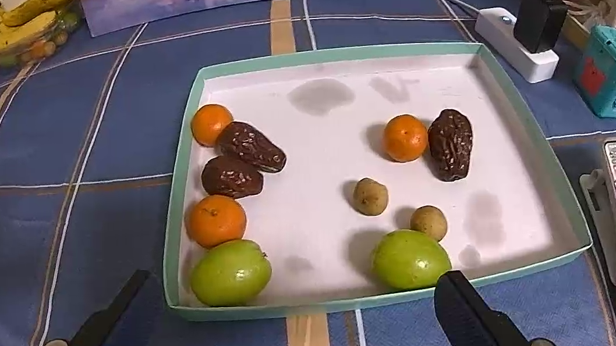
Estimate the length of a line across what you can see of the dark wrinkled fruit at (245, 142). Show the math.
Real size ≈ 5.5 cm
Edges: (221, 132), (285, 160)
Apparent size = sqrt((285 - 221)^2 + (160 - 132)^2) = 70 px
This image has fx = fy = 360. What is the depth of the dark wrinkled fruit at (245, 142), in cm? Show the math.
Distance from the camera = focal length * real size / apparent size = 360 * 5.5 / 70 = 28.3 cm
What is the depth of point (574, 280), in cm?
19.9
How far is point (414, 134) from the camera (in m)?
0.26
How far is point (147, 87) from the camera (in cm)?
36.4
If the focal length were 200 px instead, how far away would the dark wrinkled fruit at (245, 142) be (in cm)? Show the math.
Distance from the camera = focal length * real size / apparent size = 200 * 5.5 / 70 = 15.7 cm
